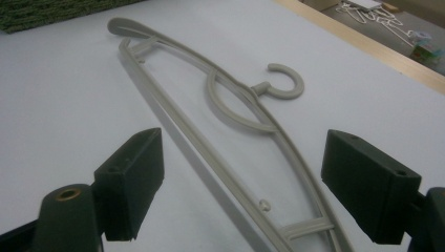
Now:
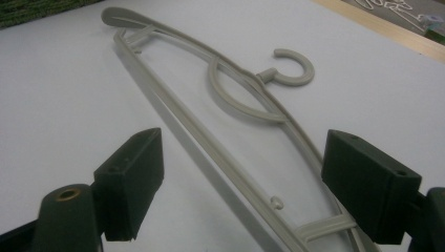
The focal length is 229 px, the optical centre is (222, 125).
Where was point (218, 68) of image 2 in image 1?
[216, 80]
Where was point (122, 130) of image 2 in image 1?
[125, 135]
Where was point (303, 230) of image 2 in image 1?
[288, 230]
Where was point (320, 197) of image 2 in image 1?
[304, 202]
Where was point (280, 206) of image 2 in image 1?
[268, 208]
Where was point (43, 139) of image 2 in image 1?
[51, 140]
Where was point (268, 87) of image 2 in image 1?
[261, 99]
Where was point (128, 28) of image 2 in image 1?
[132, 38]
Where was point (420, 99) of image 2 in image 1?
[398, 115]
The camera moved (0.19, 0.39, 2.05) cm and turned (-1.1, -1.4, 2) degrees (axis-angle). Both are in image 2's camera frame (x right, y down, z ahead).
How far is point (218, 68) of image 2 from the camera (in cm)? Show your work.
Match in image 1: (216, 80)
Lens distortion: small
Corrected for the turn = (216, 80) rotated by (1.1, 1.4, -2) degrees = (220, 76)
Shift in y = 76 − 68 = 8 px, too small to triangulate
Estimated depth ≈ 27.7 cm
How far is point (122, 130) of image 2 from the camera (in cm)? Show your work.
Match in image 1: (125, 135)
Lens distortion: small
Corrected for the turn = (125, 135) rotated by (1.1, 1.4, -2) degrees = (132, 134)
Shift in x = 132 − 122 = 10 px
Pixels from centre = 132 − 222 = -90 px
Depth = (focal length × move right − pixels from centre × move ahead) ÷ shift = (229 × 0.19 − (-90) × 2.05) ÷ 10 = (43.51 − (-184.5)) ÷ 10 = 228.01 ÷ 10 = 22.8 cm
